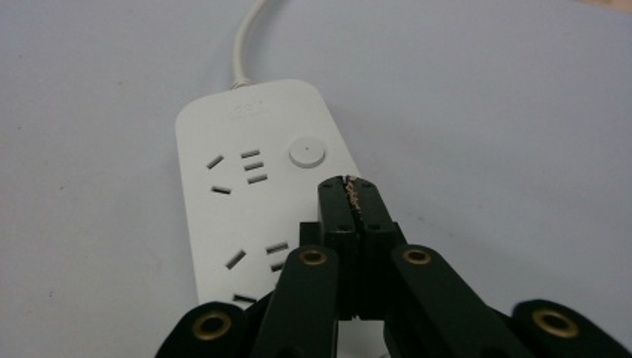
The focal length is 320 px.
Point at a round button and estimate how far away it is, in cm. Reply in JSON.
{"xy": [307, 146], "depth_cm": 13.0}
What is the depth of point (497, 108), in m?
0.185
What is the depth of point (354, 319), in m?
0.084
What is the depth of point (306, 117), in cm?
14.0
